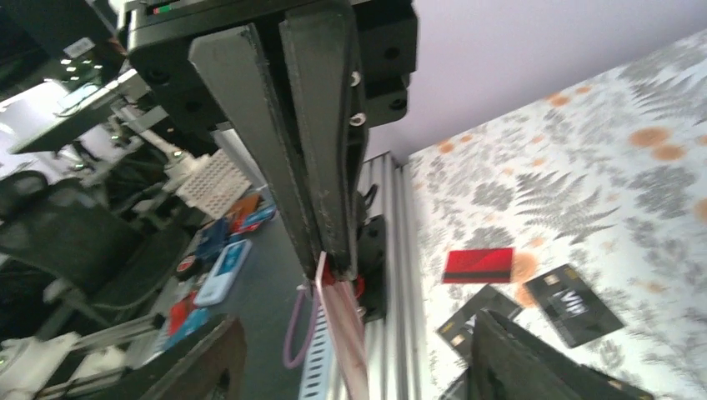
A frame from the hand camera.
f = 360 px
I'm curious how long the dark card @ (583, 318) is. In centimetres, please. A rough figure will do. approximately 8 centimetres
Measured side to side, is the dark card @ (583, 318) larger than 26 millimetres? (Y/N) Y
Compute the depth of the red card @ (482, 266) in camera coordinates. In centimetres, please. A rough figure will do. approximately 45 centimetres
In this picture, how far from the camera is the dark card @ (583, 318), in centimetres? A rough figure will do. approximately 34 centimetres
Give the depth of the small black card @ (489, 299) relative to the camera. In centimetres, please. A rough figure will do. approximately 41 centimetres
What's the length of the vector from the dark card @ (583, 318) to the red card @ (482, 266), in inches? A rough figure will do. approximately 5 inches
